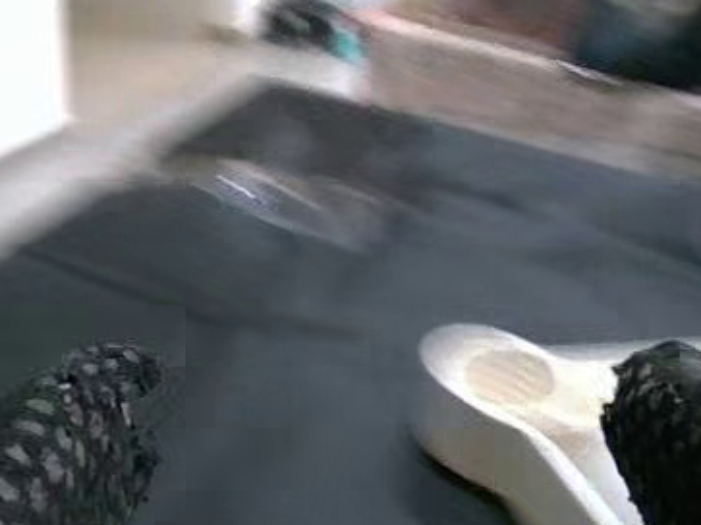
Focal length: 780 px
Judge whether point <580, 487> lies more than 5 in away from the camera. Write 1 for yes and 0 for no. 1
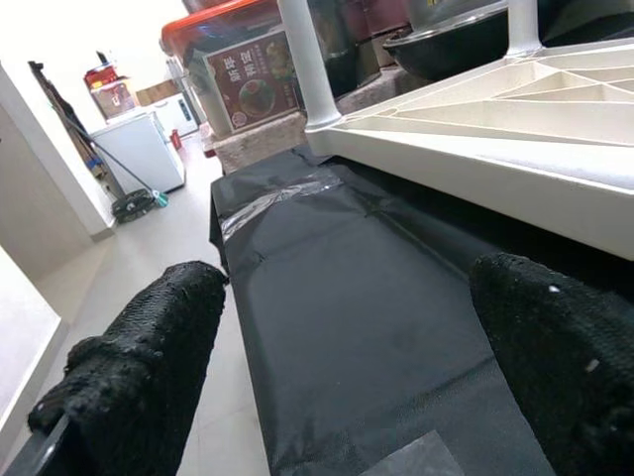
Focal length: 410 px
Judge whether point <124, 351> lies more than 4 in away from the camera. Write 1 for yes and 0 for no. 0
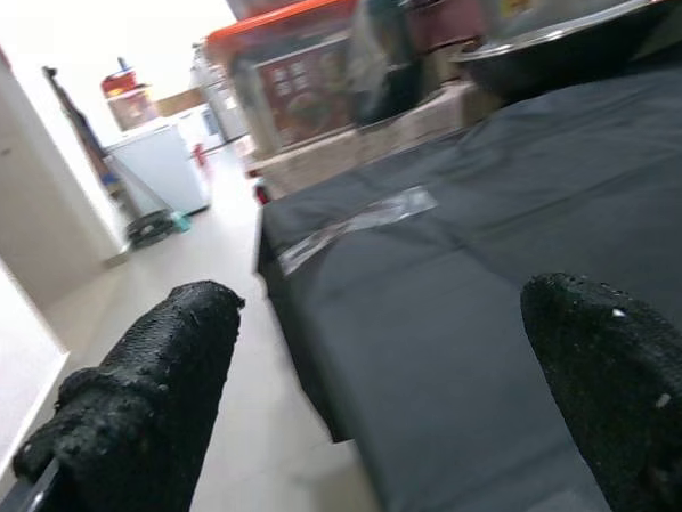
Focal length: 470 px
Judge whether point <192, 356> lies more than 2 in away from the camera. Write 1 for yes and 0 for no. 1
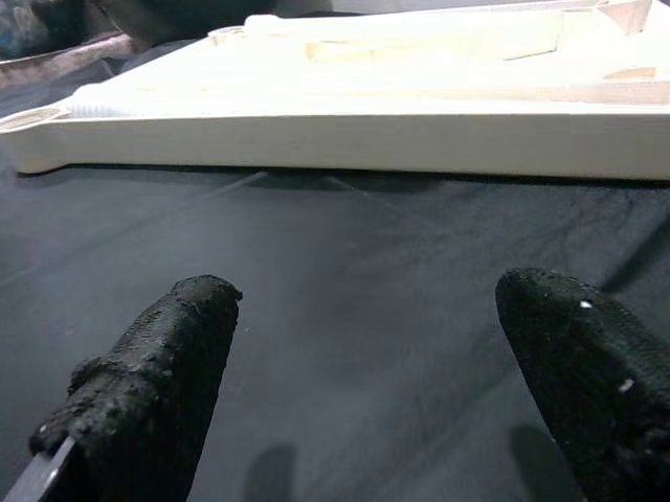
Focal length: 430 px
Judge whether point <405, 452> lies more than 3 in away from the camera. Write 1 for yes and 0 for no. 1
